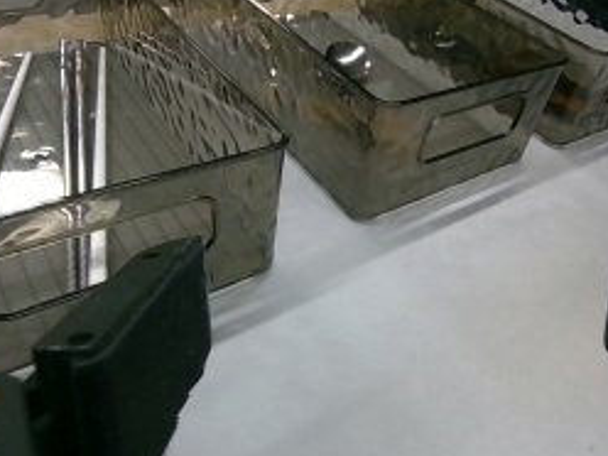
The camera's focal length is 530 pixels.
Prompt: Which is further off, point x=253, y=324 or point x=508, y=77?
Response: point x=508, y=77

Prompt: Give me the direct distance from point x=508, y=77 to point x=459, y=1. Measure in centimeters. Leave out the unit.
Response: 12

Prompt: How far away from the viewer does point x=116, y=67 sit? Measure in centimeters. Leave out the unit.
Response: 38

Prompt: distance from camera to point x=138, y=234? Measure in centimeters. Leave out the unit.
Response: 27

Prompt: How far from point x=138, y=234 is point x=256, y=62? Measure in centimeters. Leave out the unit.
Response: 13

